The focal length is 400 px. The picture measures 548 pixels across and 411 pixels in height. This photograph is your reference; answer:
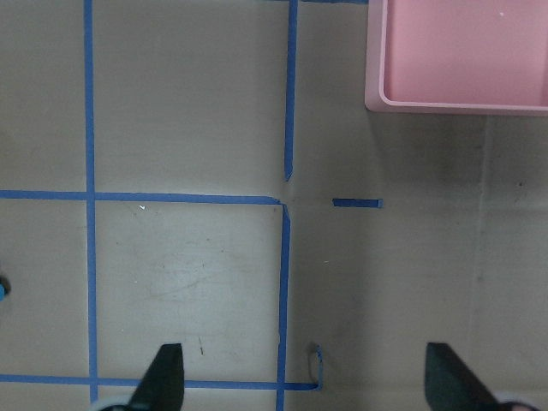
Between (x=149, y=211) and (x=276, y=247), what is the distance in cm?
15.9

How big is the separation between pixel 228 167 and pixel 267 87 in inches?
4.11

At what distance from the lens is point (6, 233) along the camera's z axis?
0.485 meters

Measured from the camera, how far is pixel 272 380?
51.0 centimetres

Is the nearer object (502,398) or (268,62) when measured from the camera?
(268,62)

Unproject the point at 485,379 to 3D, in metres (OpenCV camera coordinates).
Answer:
(0.267, 0.229, 0.521)

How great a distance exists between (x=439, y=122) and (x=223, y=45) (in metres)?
0.270

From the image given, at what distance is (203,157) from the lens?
0.479 metres

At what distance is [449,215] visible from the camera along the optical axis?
0.491m

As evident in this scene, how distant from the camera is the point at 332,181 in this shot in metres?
0.484

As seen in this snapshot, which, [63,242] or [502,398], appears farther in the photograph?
[502,398]

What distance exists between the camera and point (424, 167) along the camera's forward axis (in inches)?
19.00

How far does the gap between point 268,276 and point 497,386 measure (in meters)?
0.337

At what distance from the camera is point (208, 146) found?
0.477 m

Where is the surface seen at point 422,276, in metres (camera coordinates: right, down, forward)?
(0.177, 0.091, 0.501)

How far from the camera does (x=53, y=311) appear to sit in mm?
495

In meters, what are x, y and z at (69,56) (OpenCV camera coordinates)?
(-0.244, -0.172, 0.461)

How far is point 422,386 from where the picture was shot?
1.714 feet

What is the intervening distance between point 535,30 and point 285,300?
0.431 m

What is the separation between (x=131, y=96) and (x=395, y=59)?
31.0cm

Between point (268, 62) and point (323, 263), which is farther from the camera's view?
point (323, 263)
